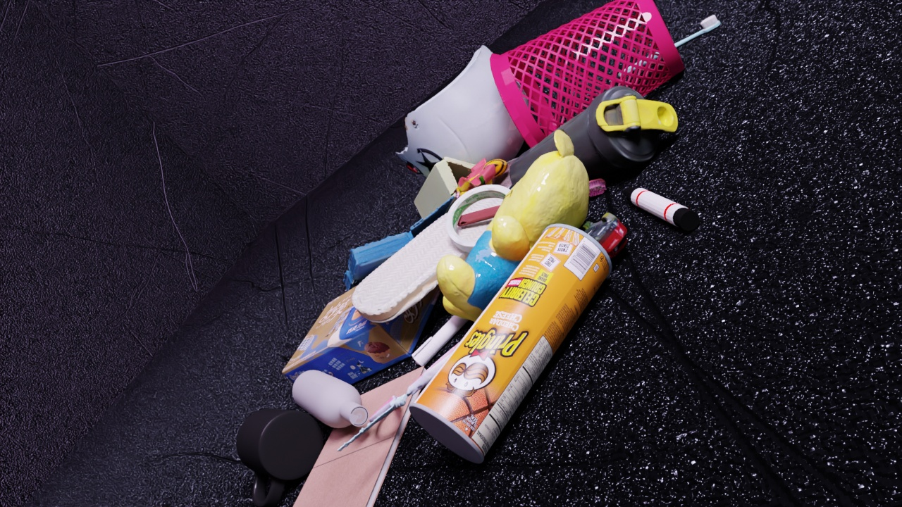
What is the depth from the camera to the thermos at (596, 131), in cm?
80.5
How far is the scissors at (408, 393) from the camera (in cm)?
62.7
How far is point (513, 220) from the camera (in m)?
0.649
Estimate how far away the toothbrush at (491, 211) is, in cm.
79.8
